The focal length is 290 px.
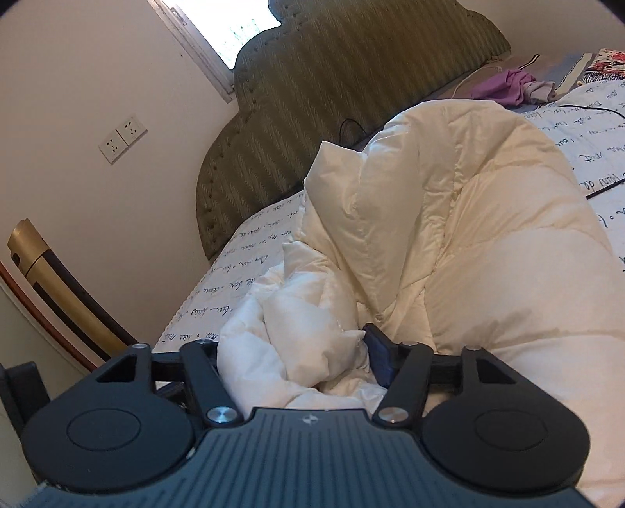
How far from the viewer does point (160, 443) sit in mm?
43

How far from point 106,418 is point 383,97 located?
122.3 centimetres

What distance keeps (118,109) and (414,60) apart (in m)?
1.20

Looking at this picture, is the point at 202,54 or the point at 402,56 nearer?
the point at 202,54

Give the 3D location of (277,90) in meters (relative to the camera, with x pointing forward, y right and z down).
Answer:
(0.867, -0.111, -0.584)

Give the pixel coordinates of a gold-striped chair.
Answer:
(51, 281)

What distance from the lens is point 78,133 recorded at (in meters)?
0.70

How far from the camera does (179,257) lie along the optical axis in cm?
95.4

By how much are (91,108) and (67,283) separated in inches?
23.85

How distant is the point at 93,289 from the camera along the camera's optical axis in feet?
2.83

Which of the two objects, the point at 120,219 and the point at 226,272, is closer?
the point at 226,272

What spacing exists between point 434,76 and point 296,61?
666 millimetres

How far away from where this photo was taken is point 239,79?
823 mm

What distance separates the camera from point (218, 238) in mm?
949

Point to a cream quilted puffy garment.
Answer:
[449,219]

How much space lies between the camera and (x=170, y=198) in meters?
0.89

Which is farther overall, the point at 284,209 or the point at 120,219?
the point at 120,219

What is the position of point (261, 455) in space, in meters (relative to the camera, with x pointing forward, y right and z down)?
(0.045, -0.009, 0.036)

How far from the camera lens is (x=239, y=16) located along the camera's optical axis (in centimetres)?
80.9
